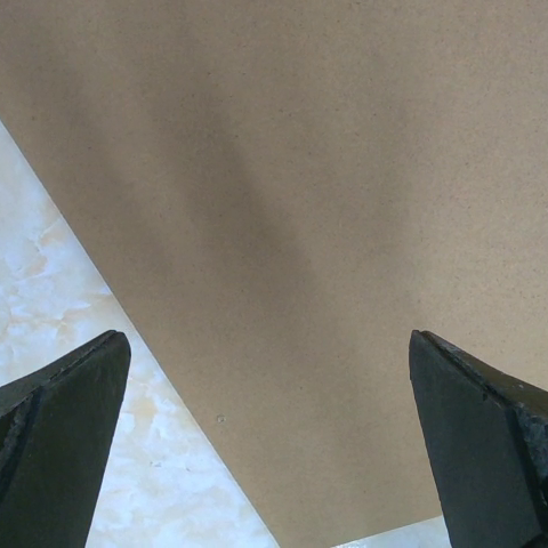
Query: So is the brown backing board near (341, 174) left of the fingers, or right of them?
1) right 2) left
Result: 1)
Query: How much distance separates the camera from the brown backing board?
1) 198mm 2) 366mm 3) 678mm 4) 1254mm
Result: 1)
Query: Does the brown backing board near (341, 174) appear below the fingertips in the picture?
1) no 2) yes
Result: 1)
